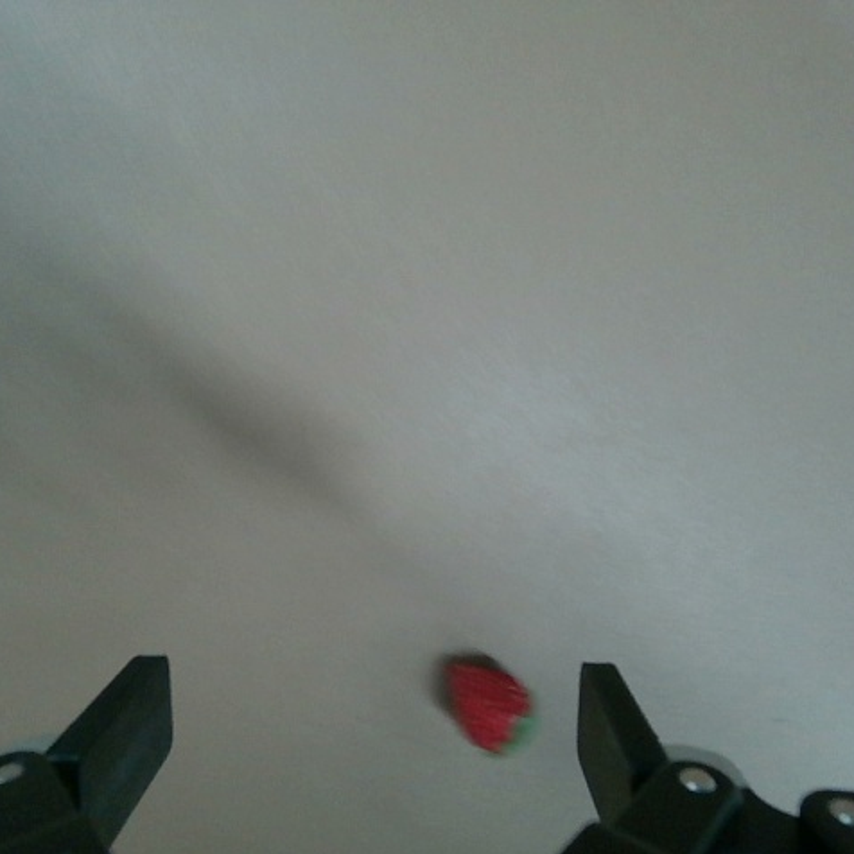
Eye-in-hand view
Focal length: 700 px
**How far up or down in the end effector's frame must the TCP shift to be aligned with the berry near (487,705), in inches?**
Go 1.8 inches down.

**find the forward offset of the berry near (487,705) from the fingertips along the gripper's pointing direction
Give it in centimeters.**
9.0 centimeters or so.

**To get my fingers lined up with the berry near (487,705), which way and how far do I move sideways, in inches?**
Looks like 1.4 inches right.

